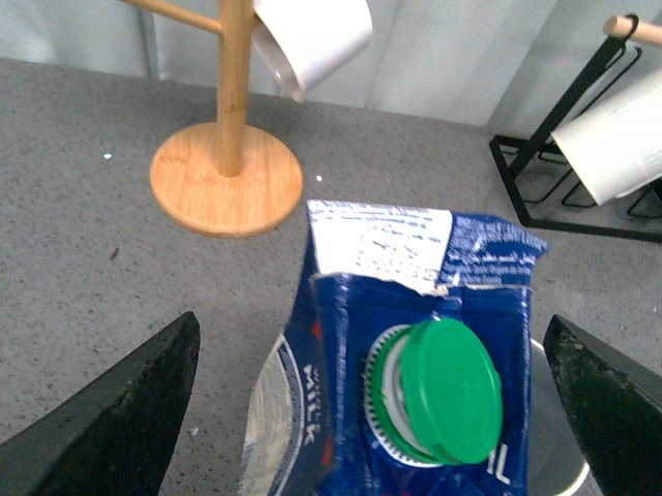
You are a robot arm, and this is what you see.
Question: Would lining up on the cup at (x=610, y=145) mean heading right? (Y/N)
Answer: Y

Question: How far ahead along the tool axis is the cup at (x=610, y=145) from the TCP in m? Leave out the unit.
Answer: 0.261

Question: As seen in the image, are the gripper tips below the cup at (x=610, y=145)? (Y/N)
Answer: Y

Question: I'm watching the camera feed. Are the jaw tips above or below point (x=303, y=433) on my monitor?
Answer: above

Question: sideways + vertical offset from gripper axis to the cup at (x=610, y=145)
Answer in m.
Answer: right: 0.223, then down: 0.024

